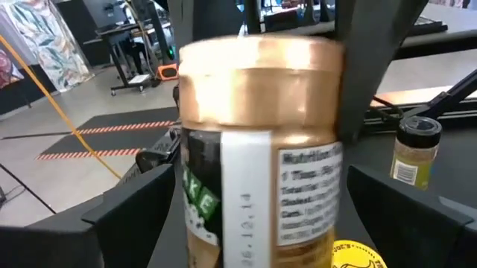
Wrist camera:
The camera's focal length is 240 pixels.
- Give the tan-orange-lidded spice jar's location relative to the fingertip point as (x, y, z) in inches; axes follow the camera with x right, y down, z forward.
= (-0.2, -0.7, -1.7)
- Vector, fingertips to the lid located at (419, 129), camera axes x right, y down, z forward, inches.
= (8.1, -1.1, 7.0)
